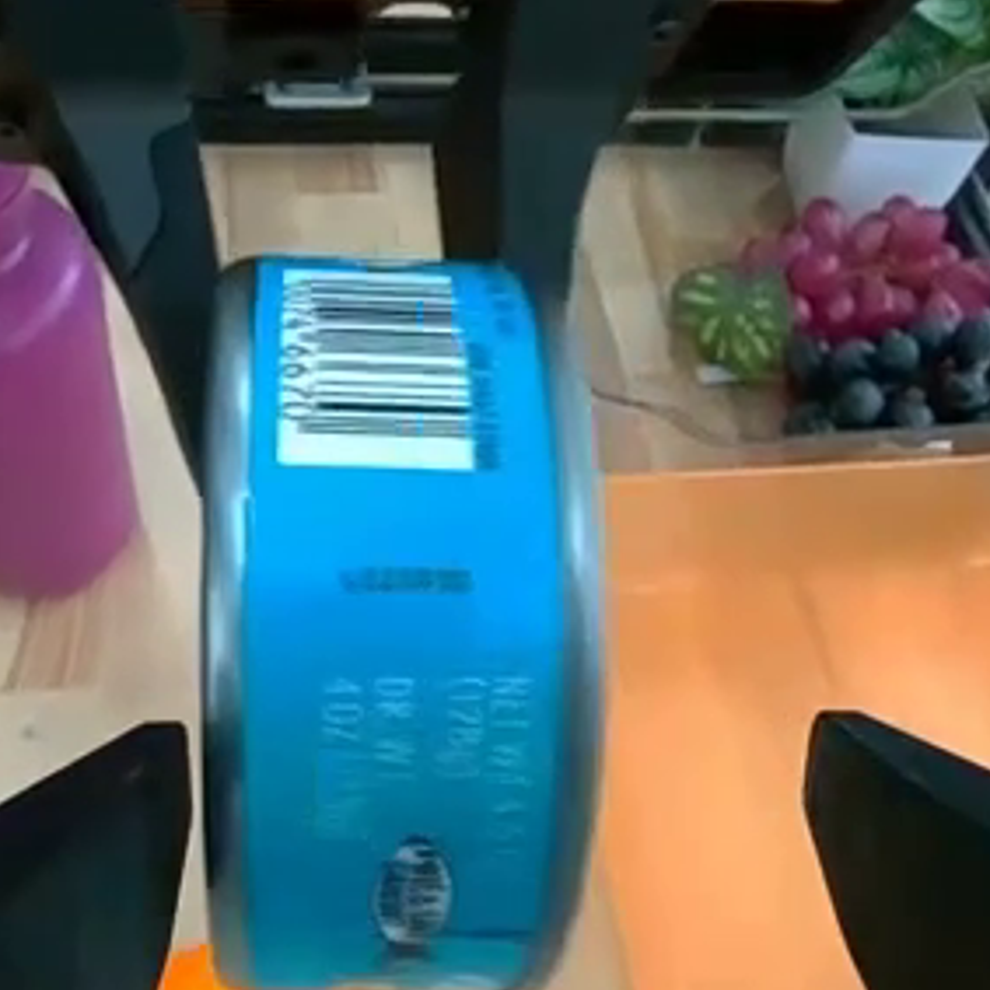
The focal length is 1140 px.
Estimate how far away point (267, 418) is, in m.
0.098
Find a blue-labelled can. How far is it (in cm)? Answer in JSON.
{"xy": [404, 526], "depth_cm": 9.5}
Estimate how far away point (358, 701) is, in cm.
9.5
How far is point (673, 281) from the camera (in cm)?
52.7
